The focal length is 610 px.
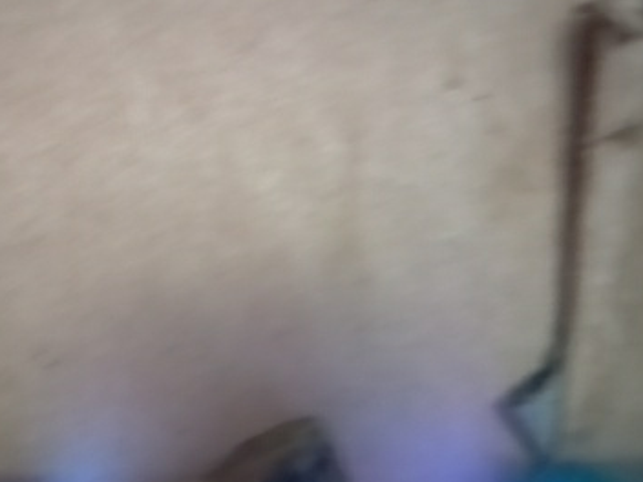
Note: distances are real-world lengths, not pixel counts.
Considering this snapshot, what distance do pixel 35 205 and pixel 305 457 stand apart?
1.48 inches

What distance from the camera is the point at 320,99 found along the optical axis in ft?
0.214

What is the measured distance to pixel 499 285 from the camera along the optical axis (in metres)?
0.067

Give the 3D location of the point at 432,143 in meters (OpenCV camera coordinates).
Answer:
(0.012, -0.010, 0.067)

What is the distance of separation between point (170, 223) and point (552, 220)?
0.134 ft

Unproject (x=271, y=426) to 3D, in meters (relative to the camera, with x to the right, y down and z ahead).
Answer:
(-0.005, 0.019, 0.061)

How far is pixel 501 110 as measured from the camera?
68mm

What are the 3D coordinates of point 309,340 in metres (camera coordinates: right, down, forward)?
(-0.001, 0.010, 0.063)

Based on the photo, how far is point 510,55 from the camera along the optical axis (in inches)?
2.71

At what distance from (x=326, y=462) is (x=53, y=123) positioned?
4.5cm

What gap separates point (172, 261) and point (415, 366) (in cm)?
2.8

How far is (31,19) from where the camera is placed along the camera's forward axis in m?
0.061

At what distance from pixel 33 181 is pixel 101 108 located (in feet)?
0.033

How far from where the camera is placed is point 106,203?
0.199 feet

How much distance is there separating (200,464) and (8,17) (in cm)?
5.1

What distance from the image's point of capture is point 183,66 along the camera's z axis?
6.3 centimetres

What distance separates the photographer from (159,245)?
61 mm

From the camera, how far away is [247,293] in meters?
0.062
